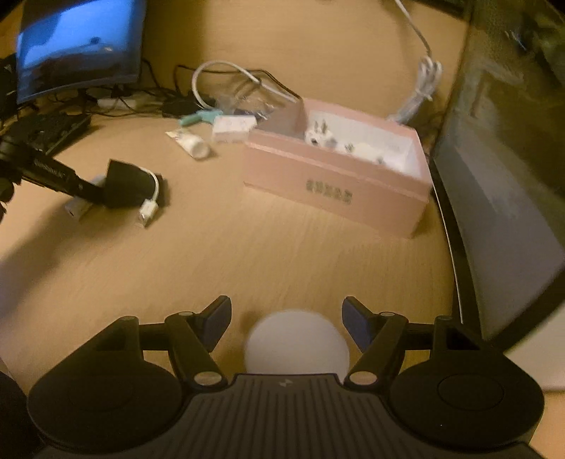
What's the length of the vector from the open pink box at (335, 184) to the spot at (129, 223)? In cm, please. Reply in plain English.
Roughly 22.0 centimeters in a straight line.
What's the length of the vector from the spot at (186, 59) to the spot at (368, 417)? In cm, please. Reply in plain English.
Roughly 64.3 centimeters in a straight line.
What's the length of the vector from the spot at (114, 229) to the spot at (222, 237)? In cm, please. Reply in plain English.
Roughly 11.9 centimeters in a straight line.
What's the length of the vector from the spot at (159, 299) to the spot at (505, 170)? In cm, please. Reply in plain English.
Roughly 31.2 centimeters in a straight line.
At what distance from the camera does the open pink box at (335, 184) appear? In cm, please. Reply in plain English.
26.5 centimeters or so.
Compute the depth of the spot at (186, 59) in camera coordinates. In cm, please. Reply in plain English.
45.7 centimeters.
